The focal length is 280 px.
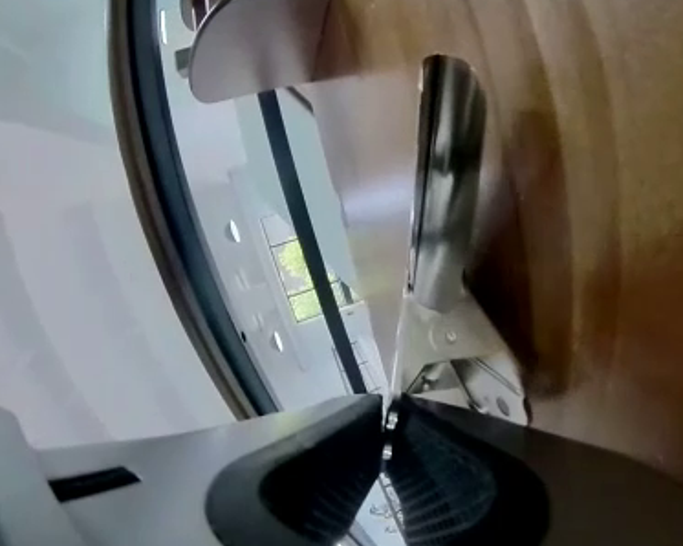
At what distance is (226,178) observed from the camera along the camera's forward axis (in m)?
5.90

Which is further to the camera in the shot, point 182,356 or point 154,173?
point 182,356

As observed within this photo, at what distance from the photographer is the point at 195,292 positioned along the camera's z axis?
0.46 metres

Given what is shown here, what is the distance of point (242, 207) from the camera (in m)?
6.12

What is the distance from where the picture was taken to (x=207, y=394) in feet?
15.70

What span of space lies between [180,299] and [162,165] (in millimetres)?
221

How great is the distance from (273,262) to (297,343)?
83.52 inches

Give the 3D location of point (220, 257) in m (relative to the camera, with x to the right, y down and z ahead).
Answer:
(-2.638, -0.319, 5.946)

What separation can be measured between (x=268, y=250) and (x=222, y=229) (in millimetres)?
1154

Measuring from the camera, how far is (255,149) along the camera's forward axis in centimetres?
178.5

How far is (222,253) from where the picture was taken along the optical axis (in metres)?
5.98

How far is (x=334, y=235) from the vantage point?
2050mm

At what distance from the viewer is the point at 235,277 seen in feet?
20.43

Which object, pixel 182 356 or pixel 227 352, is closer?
pixel 227 352

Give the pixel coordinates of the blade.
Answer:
(442, 182)

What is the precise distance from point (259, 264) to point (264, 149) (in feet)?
16.20

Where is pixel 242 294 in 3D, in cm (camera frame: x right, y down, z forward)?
(-226.9, 48.6, 633.0)
